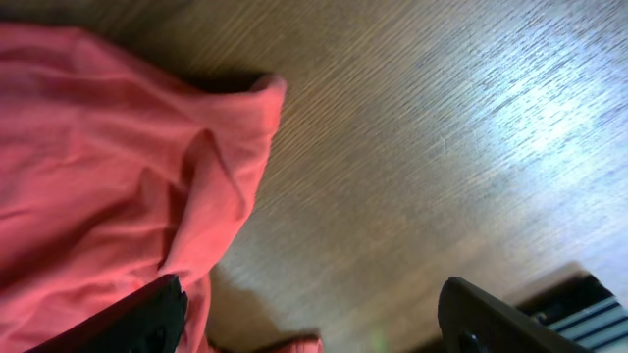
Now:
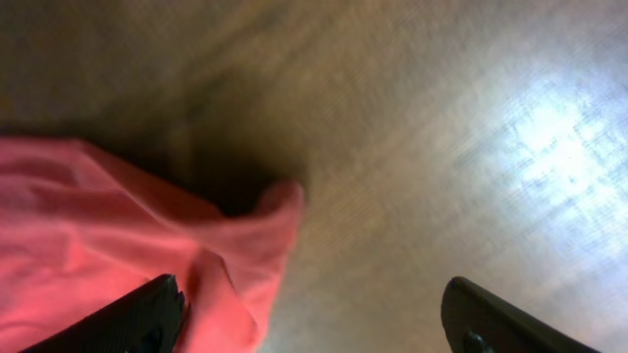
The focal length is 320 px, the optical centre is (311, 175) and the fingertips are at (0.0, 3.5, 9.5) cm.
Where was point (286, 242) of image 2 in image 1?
[271, 123]
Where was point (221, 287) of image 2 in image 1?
[213, 168]
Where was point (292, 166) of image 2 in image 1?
[276, 60]
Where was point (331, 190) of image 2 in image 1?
[310, 85]
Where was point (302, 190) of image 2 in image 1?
[285, 82]
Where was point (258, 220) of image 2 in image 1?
[249, 100]
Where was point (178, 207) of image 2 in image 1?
[178, 88]
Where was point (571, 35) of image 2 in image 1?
out of view
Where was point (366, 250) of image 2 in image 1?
[339, 142]
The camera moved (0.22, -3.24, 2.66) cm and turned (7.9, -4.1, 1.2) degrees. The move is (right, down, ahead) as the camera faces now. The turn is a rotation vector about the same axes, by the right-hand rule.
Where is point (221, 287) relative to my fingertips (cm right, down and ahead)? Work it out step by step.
Same point in image 1: (213, 168)
Lens distortion: small
With the camera's turn undone = (213, 168) rotated by (-7.9, 4.1, -1.2) degrees = (237, 214)
Disparity in y = 214 − 287 = -73 px
Pixels from centre = 214 − 175 = 39 px
Depth = (focal length × move down − pixels from centre × move ahead) ÷ disparity = (320 × (-3.24) − 39 × 2.66) ÷ (-73) = (-1036.8 − 103.74) ÷ (-73) = -1140.54 ÷ (-73) = 15.6 cm
Right of the camera = (x − centre x) × depth ÷ focal length = (221 − 311) × 15.6 ÷ 320 = -4.4 cm
Down from the camera = (y − centre y) × depth ÷ focal length = (287 − 175) × 15.6 ÷ 320 = 5.5 cm
From the fingertips = (right, down, depth) − fingertips = (-4.4, 5.5, 15.6) − (0.0, 3.5, 9.5) = (-4.4, 2.0, 6.1) cm
Between the fingers? no
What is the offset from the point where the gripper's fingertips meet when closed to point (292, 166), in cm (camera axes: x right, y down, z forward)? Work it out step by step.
Same point in image 1: (276, 60)
Lens distortion: small
With the camera's turn undone = (276, 60) rotated by (-7.9, 4.1, -1.2) degrees = (298, 109)
Disparity in y = 109 − 166 = -57 px
Pixels from centre = 109 − 175 = -66 px
Depth = (focal length × move down − pixels from centre × move ahead) ÷ disparity = (320 × (-3.24) − (-66) × 2.66) ÷ (-57) = (-1036.8 − (-175.56)) ÷ (-57) = -861.24 ÷ (-57) = 15.1 cm
Right of the camera = (x − centre x) × depth ÷ focal length = (292 − 311) × 15.1 ÷ 320 = -0.9 cm
Down from the camera = (y − centre y) × depth ÷ focal length = (166 − 175) × 15.1 ÷ 320 = -0.4 cm
From the fingertips = (right, down, depth) − fingertips = (-0.9, -0.4, 15.1) − (0.0, 3.5, 9.5) = (-0.9, -3.9, 5.6) cm
Between the fingers? no
